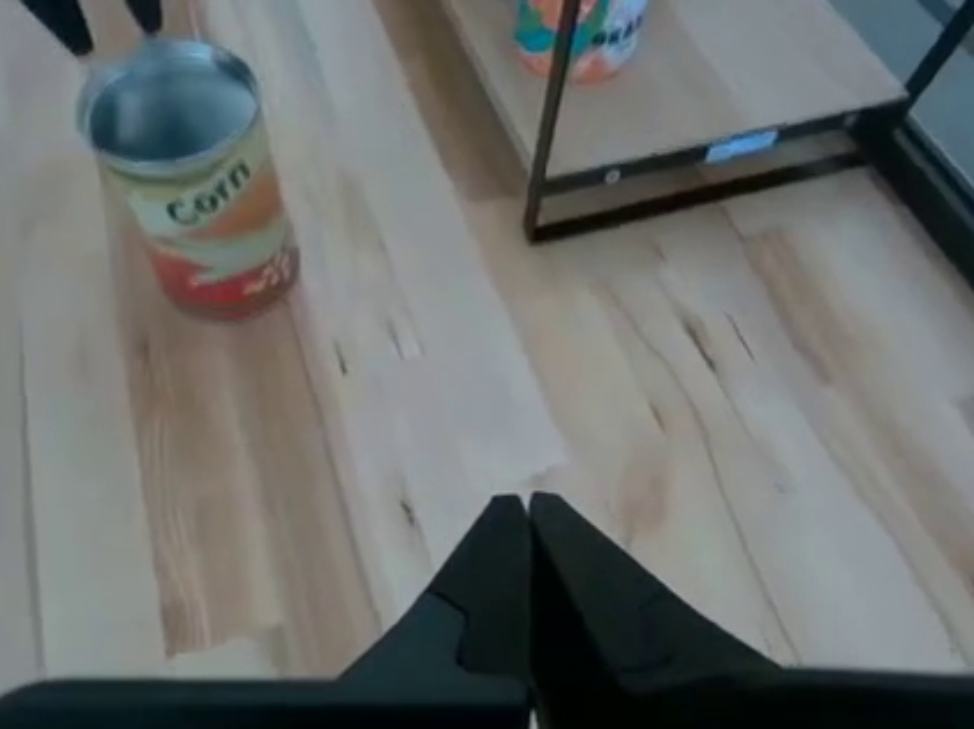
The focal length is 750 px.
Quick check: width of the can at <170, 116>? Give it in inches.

2.3 in

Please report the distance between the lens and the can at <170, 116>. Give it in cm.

28.2 cm.

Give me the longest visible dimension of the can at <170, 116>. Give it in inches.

About 4.4 in, I think.

